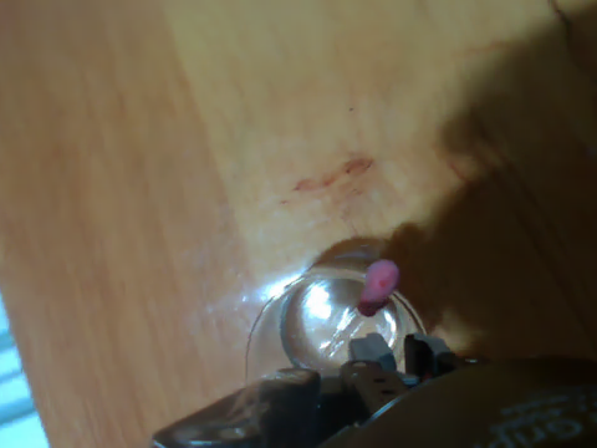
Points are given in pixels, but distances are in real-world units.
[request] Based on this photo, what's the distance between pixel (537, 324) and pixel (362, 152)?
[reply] 14.5 centimeters
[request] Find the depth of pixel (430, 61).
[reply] 34.0 centimeters
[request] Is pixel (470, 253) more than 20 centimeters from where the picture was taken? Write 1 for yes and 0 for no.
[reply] 1
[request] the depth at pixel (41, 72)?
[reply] 37.0 centimeters
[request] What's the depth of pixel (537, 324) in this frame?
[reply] 33.2 centimeters
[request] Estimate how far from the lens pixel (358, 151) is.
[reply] 34.5 centimeters
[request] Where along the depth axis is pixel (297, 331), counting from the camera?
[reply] 34.3 centimeters
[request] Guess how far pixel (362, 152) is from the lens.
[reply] 34.5 centimeters
